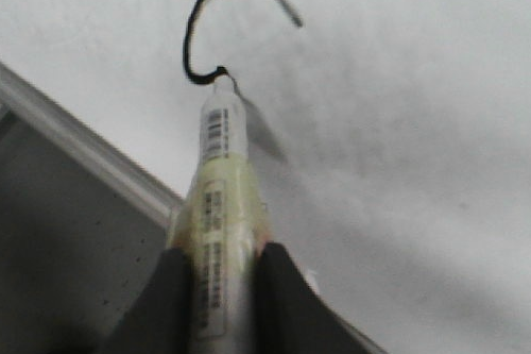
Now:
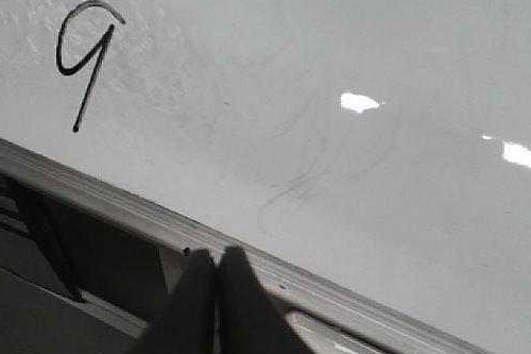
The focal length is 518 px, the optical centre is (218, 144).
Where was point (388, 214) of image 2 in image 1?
out of view
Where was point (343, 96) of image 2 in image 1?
out of view
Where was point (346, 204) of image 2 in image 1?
out of view
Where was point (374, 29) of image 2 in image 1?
out of view
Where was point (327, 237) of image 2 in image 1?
out of view
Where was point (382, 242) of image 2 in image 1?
out of view
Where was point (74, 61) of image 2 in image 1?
[210, 64]
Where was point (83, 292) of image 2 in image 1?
hidden
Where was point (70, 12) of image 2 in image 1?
out of view
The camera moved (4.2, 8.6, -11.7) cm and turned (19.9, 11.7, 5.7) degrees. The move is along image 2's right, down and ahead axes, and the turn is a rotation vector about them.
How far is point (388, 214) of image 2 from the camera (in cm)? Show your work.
In image 1: out of view, so can't triangulate
Depth by eye ≈ 25.1 cm
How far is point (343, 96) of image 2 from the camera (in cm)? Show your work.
In image 1: out of view, so can't triangulate
Depth by eye ≈ 25.0 cm
